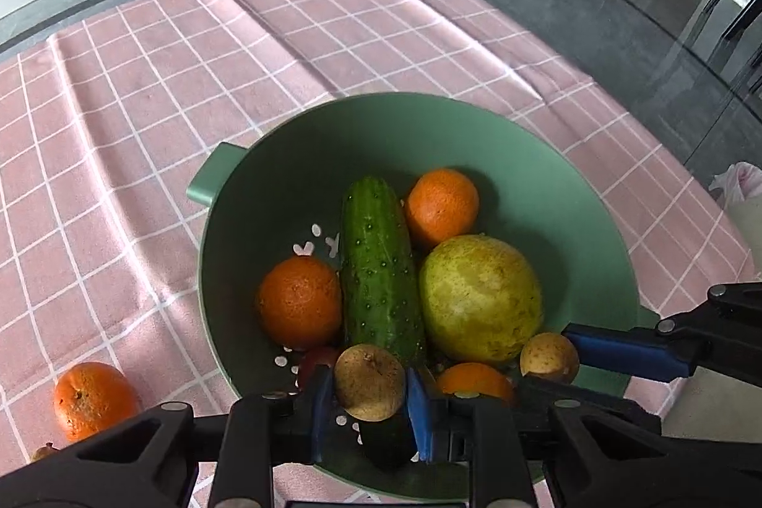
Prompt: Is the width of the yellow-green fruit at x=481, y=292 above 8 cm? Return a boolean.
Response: False

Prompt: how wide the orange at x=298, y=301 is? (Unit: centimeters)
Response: ~4.0 cm.

